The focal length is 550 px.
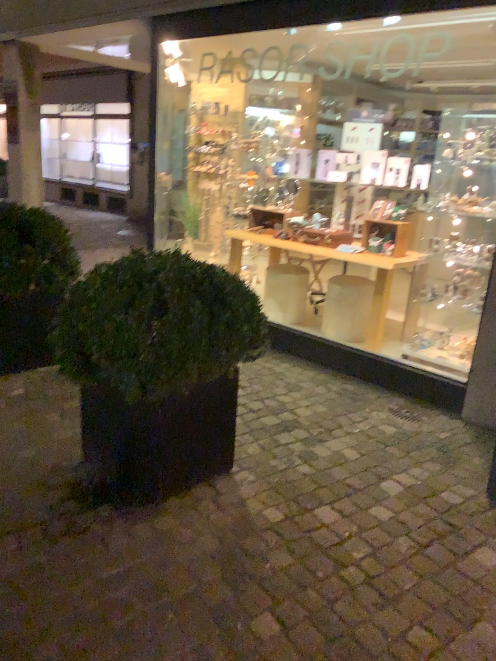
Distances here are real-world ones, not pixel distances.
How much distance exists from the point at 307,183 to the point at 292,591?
378 centimetres

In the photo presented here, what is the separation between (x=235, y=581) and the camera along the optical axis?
182cm

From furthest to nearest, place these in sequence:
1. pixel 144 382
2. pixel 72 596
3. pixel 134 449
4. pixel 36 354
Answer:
pixel 36 354
pixel 134 449
pixel 144 382
pixel 72 596

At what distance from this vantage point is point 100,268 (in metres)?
2.14

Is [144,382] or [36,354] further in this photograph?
[36,354]

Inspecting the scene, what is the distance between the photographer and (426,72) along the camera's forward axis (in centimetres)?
312

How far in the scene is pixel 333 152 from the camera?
4.66 metres

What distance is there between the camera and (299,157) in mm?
4730

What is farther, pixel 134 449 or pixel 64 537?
pixel 134 449

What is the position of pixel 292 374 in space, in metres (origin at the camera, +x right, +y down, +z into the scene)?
(0.30, 0.34, 3.59)

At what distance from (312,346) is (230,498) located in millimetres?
1836

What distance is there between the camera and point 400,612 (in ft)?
5.64

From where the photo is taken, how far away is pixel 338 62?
3.44 metres

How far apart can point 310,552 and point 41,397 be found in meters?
1.79

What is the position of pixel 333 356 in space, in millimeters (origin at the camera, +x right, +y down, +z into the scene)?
(598, 230, 3787)

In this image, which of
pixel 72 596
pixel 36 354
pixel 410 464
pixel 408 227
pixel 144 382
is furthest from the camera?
pixel 408 227

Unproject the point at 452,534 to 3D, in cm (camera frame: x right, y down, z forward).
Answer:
(79, 81, 210)

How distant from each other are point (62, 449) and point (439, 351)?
111 inches

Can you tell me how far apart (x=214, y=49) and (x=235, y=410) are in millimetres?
2737

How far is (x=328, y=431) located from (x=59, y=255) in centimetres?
191

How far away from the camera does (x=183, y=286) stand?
201 cm

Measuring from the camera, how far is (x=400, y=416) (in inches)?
122

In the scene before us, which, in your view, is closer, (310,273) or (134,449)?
(134,449)
